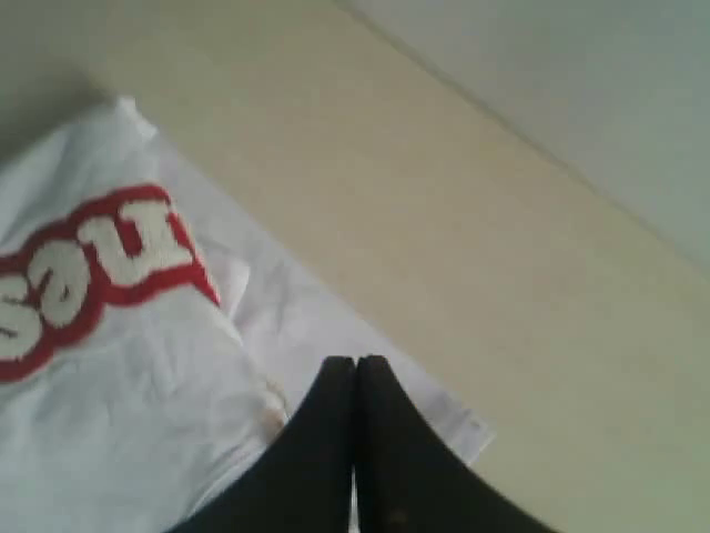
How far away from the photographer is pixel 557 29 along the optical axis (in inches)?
12.68

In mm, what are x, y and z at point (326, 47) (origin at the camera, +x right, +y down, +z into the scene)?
(-20, -152, 420)

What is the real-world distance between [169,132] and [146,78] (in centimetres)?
4.6

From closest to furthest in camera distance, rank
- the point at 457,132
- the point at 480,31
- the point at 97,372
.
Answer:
1. the point at 97,372
2. the point at 480,31
3. the point at 457,132

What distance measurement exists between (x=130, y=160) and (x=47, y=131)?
0.069 m

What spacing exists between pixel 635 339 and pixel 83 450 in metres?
0.345

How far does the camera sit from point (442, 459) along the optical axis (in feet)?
0.256

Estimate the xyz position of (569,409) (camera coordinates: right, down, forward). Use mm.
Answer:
(138, 104, 351)

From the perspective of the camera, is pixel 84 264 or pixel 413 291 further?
pixel 413 291

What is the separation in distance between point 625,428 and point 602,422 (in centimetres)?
1.5

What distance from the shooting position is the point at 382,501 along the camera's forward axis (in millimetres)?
67

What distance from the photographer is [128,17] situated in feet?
1.311

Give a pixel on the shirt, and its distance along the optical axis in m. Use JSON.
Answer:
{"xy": [134, 379], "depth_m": 0.292}

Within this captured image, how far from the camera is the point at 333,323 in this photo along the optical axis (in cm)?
34.5

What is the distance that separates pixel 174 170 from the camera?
14.31 inches

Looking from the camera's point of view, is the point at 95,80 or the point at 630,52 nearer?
the point at 630,52

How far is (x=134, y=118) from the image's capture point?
0.365 meters

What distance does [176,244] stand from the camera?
0.321m
